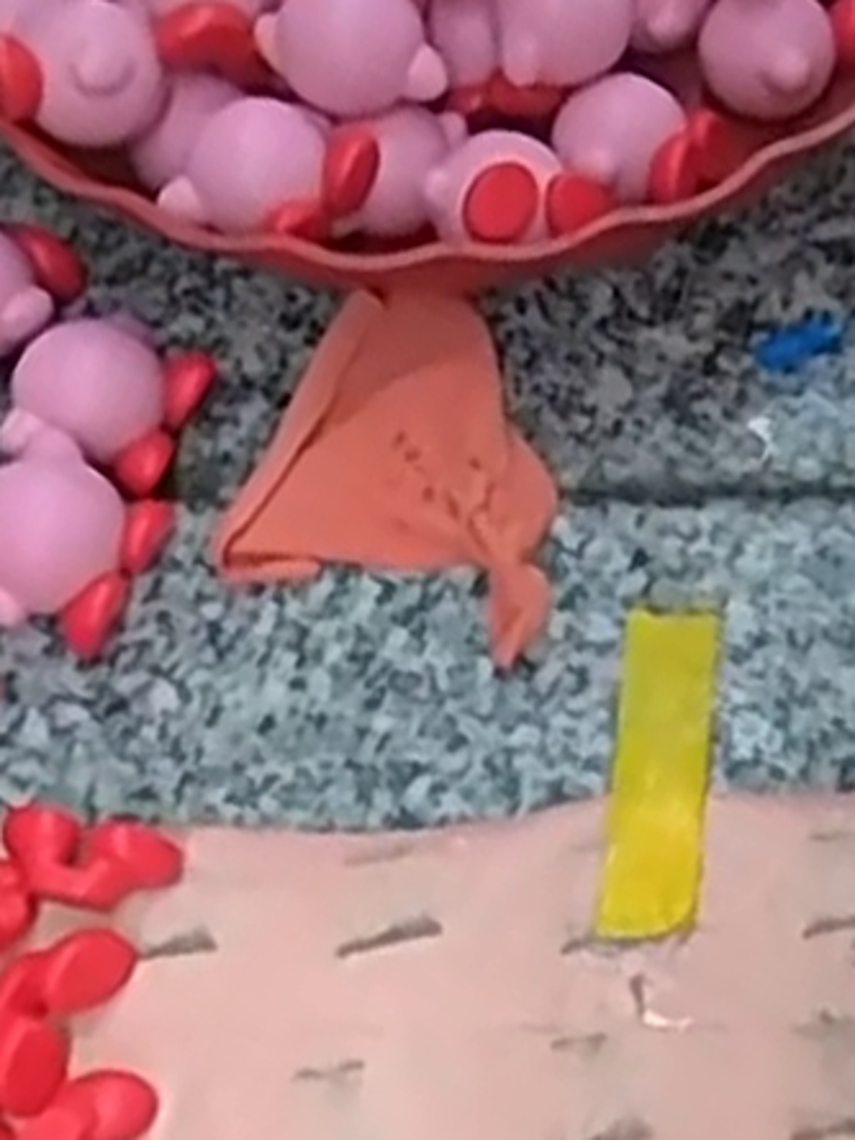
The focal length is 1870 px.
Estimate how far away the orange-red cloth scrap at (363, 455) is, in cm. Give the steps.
Edges: (220, 519), (545, 624)
Real span ≈ 6.7 cm
Span in pixels = √((545 − 220)² + (624 − 519)²) = 342 px
Depth = focal length × real span ÷ span in pixels = 1870 × 6.7 ÷ 342 = 36.6 cm
